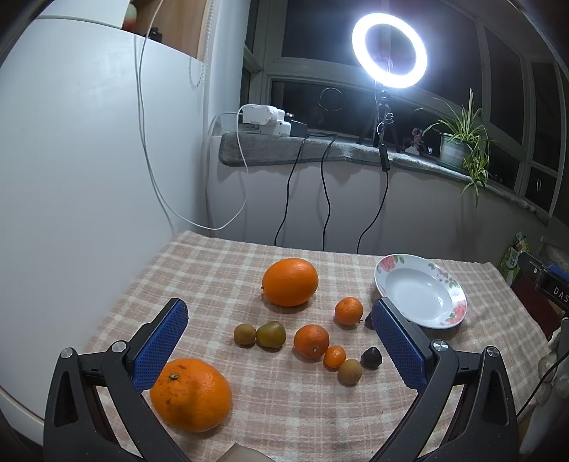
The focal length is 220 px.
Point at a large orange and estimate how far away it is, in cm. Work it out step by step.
Position in the image: (291, 281)
Edges: (263, 291), (317, 273)
Apparent span = √((317 − 263)² + (291 − 273)²) = 57 px
Actual span ≈ 7.4 cm
Distance from the camera = focal length × actual span ÷ apparent span = 220 × 7.4 ÷ 57 = 28.6 cm
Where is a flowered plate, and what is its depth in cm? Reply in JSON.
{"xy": [423, 291], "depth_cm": 31.4}
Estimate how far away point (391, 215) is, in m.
0.561
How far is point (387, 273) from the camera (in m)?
0.332
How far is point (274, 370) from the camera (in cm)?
20.1
